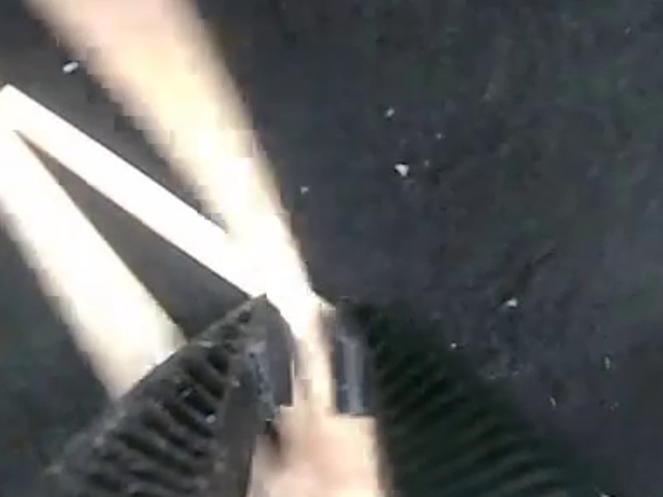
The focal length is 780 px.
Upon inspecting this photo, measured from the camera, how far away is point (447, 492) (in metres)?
0.09

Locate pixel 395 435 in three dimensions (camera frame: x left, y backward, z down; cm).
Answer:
(-0.8, -10.1, 2.4)

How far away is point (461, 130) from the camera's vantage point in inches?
4.72

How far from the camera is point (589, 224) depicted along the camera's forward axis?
13.1cm

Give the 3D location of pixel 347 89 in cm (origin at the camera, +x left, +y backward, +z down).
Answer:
(-0.2, -11.4, -2.3)

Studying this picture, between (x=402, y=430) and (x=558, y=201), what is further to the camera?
(x=558, y=201)

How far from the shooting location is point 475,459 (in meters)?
0.09

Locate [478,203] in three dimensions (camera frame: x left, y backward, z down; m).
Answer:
(-0.024, -0.126, -0.007)

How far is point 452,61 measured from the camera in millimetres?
115

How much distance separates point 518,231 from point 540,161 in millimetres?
12

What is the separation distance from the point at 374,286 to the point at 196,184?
34 millimetres

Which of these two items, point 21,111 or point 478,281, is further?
point 478,281

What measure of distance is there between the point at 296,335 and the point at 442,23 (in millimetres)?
54

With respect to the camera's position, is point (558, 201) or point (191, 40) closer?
point (191, 40)

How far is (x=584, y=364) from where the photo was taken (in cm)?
14.5

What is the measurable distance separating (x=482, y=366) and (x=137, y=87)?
3.01 inches

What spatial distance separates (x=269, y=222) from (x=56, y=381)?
4.3 cm

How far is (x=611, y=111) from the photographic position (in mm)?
122

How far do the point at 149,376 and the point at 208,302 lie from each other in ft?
0.06

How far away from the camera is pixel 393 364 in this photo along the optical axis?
114 mm

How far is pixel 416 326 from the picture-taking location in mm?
135
